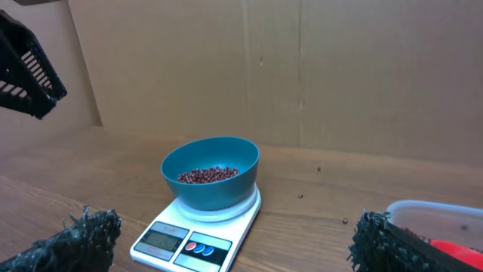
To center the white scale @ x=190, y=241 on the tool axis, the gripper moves 2.9 inches to the left and 8.7 inches down.
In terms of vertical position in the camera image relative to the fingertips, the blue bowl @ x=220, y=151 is further up.
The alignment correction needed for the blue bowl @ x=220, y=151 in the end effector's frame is 1.6 inches to the left and 6.5 inches down.
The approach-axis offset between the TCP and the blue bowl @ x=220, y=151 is 14.5 inches.
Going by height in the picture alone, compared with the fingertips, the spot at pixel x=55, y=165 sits higher.
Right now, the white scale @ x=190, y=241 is 11.8 inches from the gripper tips.
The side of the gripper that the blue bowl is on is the left.
